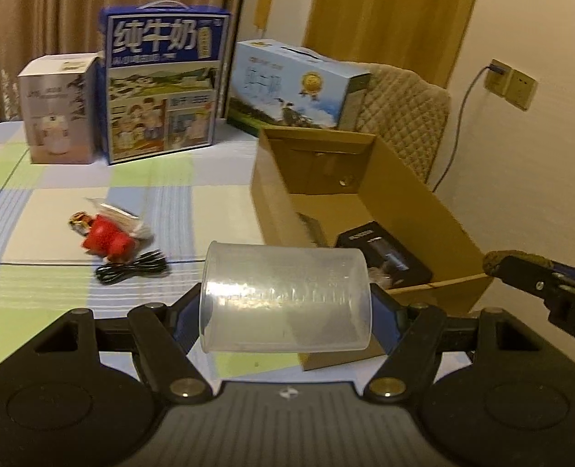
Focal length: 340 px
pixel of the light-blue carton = (292, 88)
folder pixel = not in view
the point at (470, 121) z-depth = 87 centimeters
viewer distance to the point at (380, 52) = 79 centimeters
